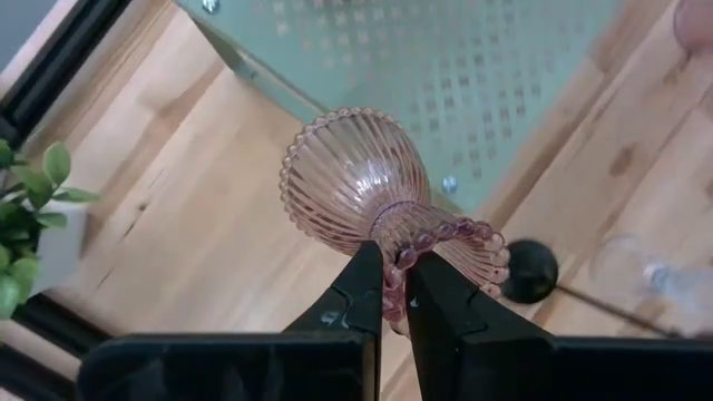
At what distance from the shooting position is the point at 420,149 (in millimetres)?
219

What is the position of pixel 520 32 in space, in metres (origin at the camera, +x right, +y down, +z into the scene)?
(0.101, -0.107, 0.223)

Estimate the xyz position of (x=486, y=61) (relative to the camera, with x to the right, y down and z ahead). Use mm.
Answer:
(79, -88, 222)

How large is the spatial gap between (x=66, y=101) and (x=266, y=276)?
23.7 centimetres

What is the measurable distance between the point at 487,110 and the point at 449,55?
1.62 inches

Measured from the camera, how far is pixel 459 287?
0.247ft

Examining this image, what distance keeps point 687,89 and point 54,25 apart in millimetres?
627

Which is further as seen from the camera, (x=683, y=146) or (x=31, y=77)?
(x=683, y=146)

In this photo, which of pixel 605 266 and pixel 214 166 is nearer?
pixel 214 166

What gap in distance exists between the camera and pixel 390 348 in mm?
373

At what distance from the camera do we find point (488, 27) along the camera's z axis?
8.70 inches

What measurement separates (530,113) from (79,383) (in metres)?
0.246

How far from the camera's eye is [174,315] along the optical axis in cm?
34.3

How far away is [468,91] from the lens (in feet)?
0.727

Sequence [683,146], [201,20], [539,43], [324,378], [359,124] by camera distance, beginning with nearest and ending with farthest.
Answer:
1. [324,378]
2. [359,124]
3. [201,20]
4. [539,43]
5. [683,146]

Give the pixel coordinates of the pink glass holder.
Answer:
[368, 189]

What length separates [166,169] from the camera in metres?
0.332

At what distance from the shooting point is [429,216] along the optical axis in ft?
0.362
